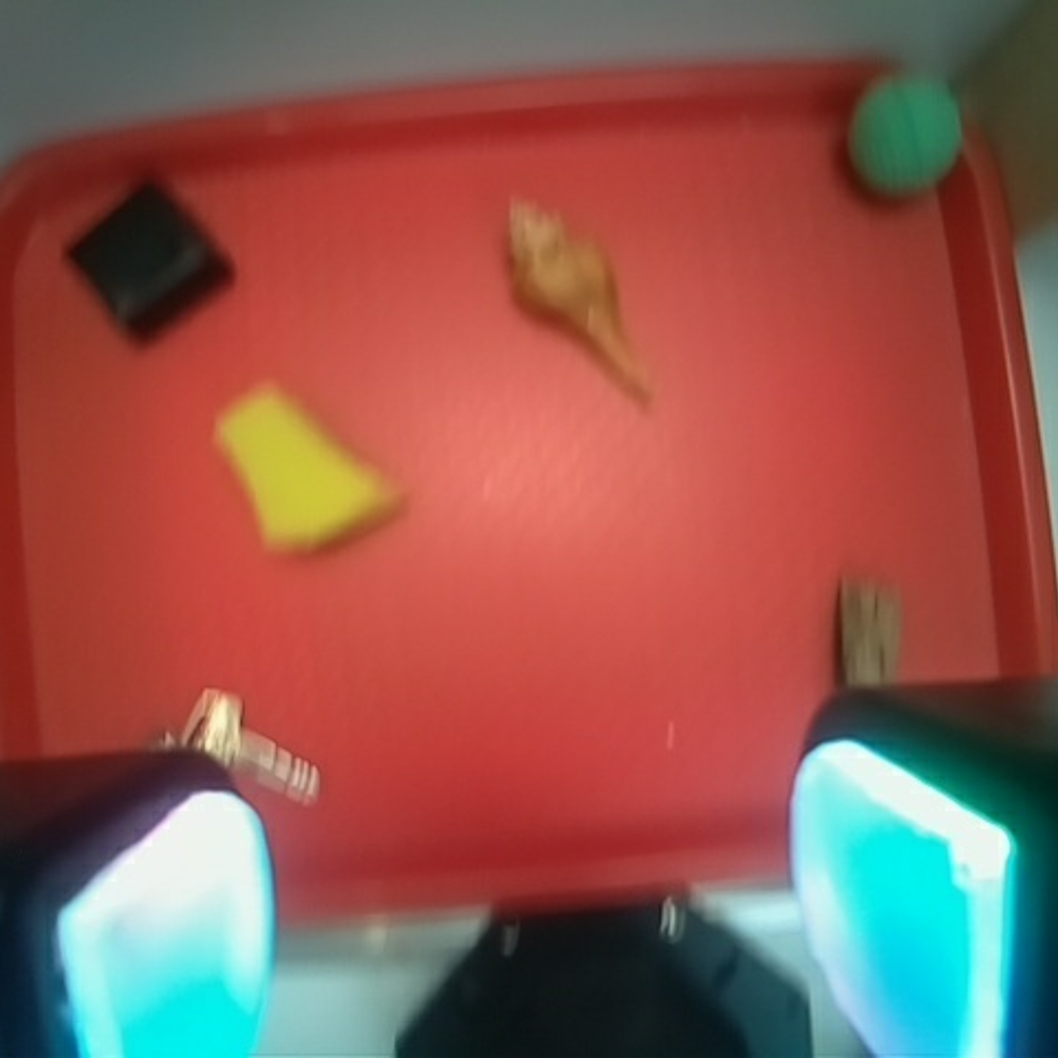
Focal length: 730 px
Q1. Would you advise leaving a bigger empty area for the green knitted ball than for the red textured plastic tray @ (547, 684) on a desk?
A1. No

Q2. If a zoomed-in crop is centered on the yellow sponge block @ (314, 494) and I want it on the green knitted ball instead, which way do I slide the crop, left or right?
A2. Right

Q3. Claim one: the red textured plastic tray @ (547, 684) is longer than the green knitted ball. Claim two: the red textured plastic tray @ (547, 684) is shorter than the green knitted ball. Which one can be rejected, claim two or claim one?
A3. Claim two

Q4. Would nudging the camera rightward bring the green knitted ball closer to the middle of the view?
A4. Yes

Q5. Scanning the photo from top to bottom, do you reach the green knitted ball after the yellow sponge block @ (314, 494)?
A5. No

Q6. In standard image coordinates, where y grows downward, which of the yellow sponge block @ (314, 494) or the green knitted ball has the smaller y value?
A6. The green knitted ball

